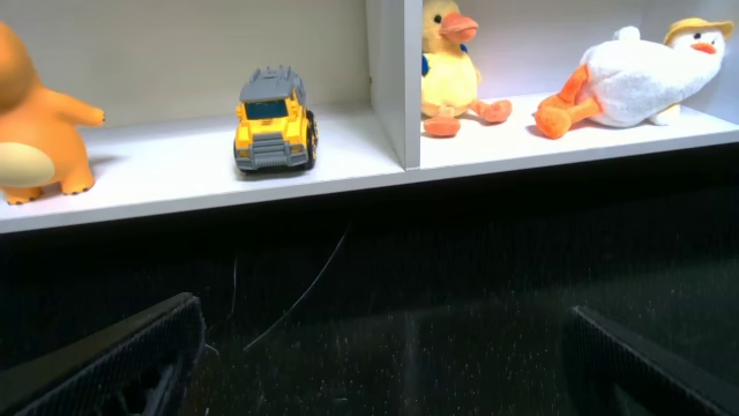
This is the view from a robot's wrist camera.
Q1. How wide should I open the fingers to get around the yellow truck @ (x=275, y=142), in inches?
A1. 2.5 inches

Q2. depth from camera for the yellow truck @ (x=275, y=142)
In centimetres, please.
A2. 29.1 centimetres

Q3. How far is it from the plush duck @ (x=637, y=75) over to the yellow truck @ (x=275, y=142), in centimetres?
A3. 30.4 centimetres

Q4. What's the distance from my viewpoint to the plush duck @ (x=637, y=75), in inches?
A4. 12.2 inches

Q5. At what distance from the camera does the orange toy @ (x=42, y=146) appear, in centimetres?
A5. 27.3 centimetres

